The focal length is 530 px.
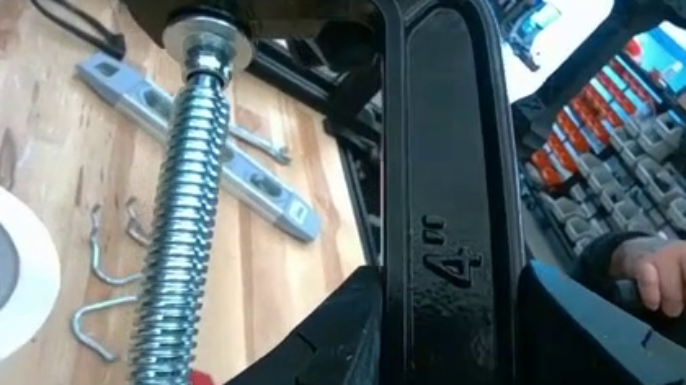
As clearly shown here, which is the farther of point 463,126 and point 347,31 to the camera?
point 347,31

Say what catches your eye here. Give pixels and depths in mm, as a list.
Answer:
- dark C-clamp (441, 227): 102 mm

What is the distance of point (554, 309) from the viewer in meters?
0.081

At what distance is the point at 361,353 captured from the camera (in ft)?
0.237

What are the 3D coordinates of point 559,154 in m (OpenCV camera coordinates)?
(1.512, -0.269, 3.547)

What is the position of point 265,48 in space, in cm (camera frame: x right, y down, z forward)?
(-9.2, -17.5, 65.9)

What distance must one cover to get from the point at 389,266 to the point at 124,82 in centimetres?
40.5

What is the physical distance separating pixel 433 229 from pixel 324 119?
22.90 inches

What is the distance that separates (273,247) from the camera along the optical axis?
45.1 centimetres

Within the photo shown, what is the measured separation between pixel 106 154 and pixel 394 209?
347 mm

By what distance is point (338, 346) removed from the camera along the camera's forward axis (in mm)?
70

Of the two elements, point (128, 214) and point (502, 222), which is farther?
point (128, 214)

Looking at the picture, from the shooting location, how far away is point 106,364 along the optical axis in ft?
0.977

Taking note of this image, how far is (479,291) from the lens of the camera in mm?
96

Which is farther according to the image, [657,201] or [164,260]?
[657,201]

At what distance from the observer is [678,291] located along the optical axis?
1.524 ft

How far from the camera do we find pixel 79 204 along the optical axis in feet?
1.170

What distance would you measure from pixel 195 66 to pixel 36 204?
0.857 ft
